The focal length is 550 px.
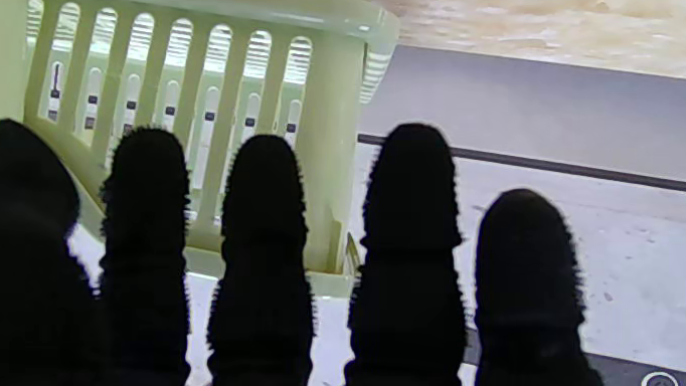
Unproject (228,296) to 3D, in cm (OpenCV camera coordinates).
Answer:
(-2.4, 2.1, 11.1)

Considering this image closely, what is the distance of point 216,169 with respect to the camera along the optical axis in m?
0.267

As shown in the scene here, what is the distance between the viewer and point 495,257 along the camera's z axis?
0.346 ft

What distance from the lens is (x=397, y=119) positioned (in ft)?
1.770

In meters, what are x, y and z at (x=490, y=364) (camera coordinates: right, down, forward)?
(0.027, 0.031, 0.103)

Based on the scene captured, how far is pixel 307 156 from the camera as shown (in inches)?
10.71

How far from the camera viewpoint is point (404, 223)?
0.107 metres

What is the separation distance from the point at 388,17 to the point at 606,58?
26.2 centimetres

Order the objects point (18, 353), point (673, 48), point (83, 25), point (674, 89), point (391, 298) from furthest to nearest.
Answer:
point (674, 89)
point (673, 48)
point (83, 25)
point (391, 298)
point (18, 353)

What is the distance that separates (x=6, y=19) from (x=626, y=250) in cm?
51.6

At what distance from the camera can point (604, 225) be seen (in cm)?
52.6

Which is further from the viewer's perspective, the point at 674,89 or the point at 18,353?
the point at 674,89

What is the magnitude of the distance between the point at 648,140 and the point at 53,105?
0.487 metres

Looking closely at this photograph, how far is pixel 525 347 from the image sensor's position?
3.96 inches

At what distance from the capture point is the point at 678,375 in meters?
0.528

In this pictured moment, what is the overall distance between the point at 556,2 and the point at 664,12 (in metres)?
0.061

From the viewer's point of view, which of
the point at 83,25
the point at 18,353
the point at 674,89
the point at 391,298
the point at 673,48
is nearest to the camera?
the point at 18,353

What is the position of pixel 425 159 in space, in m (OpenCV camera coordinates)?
(0.016, -0.007, 0.113)

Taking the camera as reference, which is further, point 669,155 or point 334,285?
point 669,155

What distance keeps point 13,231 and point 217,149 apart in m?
0.202

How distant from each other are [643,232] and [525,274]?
482 millimetres

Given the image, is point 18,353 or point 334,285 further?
point 334,285

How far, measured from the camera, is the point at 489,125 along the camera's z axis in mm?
531
